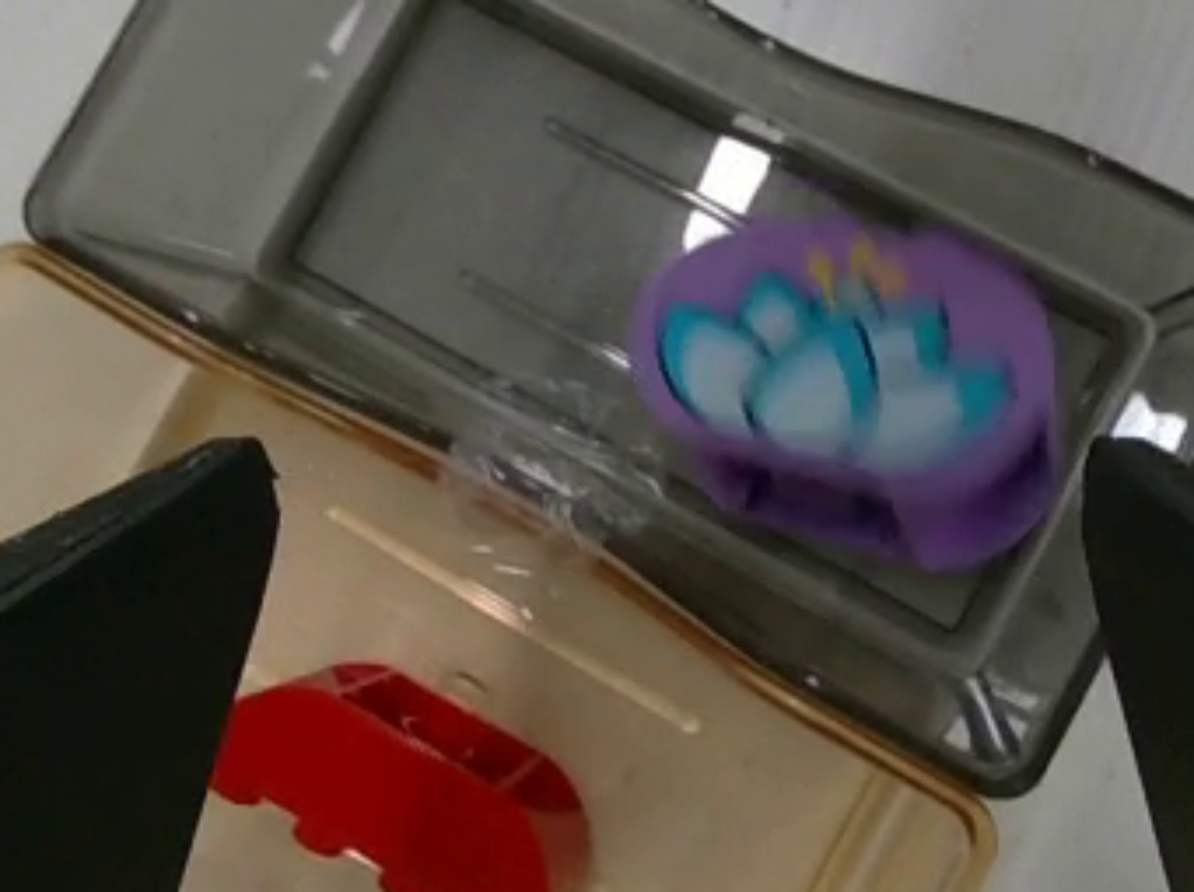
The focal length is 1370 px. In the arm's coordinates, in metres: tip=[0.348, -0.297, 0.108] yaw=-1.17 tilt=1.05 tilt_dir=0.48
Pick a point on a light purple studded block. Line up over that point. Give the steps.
Light purple studded block: at (845, 372)
Spot straight below the gripper: (731, 485)
Gap right in the image ~ 0.019 m
Gap up in the image ~ 0.016 m
Image right, in the arm's axes = (cos(yaw), sin(yaw)) = (cos(-1.17), sin(-1.17)) = (0.390, -0.921)
Image up, in the arm's axes = (-sin(yaw), cos(yaw)) = (0.921, 0.390)
Move = gap right * image right + gap up * image up = 0.019 * (0.390, -0.921) + 0.016 * (0.921, 0.390) = (0.022, -0.011) m
New position = tip + move = (0.348, -0.297) + (0.022, -0.011) = (0.370, -0.308) m
Length of the move = sqrt(0.022**2 + (-0.011)**2) = 0.025 m
Lined up before the move (within 0.02 m)? 0.025 >= 0.02, so no
